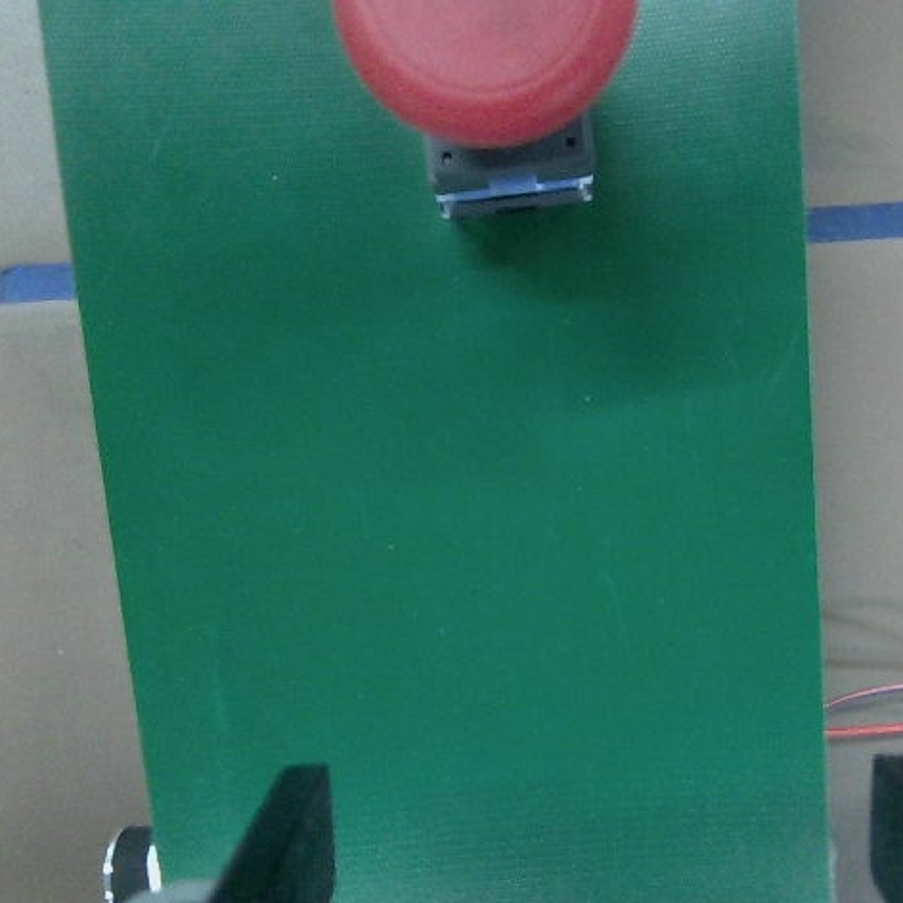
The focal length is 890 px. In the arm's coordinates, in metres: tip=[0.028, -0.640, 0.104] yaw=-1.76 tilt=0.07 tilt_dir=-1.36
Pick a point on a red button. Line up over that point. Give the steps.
Red button: pixel (477, 71)
Spot straight below the gripper: (576, 716)
Offset right in the picture ≈ -0.018 m
Offset up in the picture ≈ 0.113 m
Picture right, in the arm's axes = (cos(yaw), sin(yaw)) = (cos(-1.76), sin(-1.76)) = (-0.188, -0.982)
Picture up, in the arm's axes = (-sin(yaw), cos(yaw)) = (0.982, -0.188)
Move = offset right · picture right + offset up · picture up = -0.018 · (-0.188, -0.982) + 0.113 · (0.982, -0.188) = (0.114, -0.004) m
New position = tip + move = (0.028, -0.640) + (0.114, -0.004) = (0.142, -0.644) m
Distance to move = √(0.114² + (-0.004)²) = 0.114 m
Lined up before moving (within 0.02 m)? 0.114 ≥ 0.02, so no
